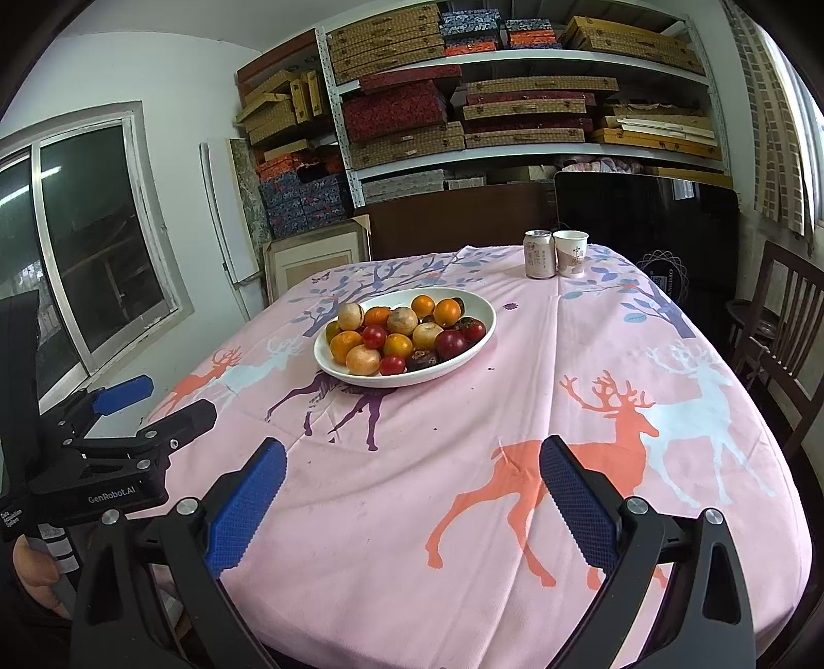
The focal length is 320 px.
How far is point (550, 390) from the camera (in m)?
0.312
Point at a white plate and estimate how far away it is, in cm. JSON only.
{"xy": [479, 310], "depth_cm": 46.3}
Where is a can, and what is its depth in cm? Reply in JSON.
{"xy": [539, 245], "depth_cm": 55.5}
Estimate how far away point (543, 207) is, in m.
1.187
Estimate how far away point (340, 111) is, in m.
1.172
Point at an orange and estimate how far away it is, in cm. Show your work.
Pixel: (347, 340)
Opposite edges: (333, 357), (354, 331)
Apparent span = √((354 − 333)² + (357 − 331)²) = 33 px
Actual span ≈ 4.6 cm
Depth = focal length × actual span ÷ apparent span = 320 × 4.6 ÷ 33 = 44.6 cm
